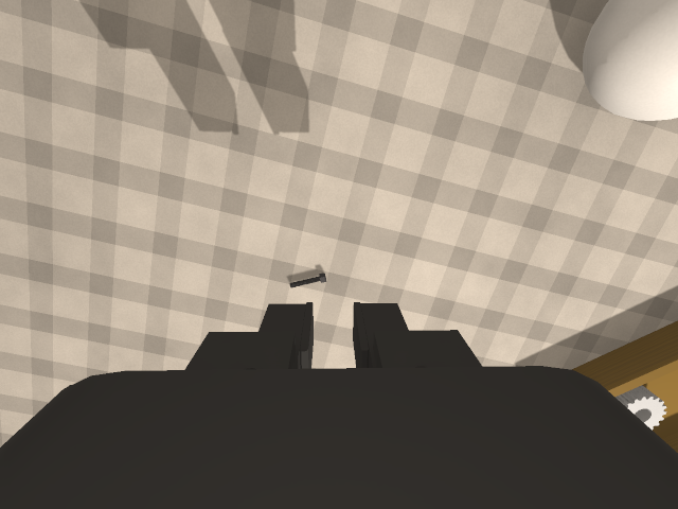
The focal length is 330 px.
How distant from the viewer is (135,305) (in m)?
0.182

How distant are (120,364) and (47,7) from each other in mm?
177

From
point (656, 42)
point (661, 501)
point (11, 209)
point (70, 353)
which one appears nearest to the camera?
point (661, 501)

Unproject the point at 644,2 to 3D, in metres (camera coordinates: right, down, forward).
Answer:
(0.102, -0.084, 0.109)

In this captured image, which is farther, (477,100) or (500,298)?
(500,298)

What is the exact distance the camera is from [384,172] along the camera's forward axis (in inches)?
6.41

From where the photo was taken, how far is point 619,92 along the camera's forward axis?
4.88 inches

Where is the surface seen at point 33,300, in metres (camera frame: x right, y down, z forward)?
(-0.167, 0.025, 0.179)

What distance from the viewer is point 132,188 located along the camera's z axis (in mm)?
162

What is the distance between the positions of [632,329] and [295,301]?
0.656 ft

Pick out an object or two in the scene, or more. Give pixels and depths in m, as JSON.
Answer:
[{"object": "bolt", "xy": [309, 280], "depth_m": 0.176}, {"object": "ball", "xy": [635, 59], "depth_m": 0.114}, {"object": "gear", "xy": [644, 405], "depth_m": 0.191}]

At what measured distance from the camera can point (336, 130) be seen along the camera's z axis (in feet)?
0.513

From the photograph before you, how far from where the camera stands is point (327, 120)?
6.09 inches

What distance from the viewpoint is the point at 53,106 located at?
15.0 cm

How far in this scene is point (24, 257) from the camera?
0.171 meters

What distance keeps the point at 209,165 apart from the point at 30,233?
0.329 ft

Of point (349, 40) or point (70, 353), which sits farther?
point (70, 353)

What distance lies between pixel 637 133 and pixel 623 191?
28 millimetres
